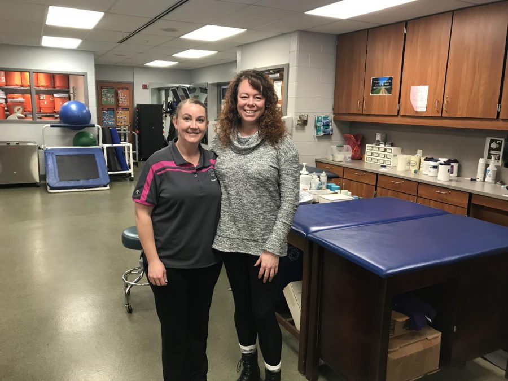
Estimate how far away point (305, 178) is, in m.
3.342
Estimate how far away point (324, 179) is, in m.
3.432
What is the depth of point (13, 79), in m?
7.801
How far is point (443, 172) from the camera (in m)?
4.117
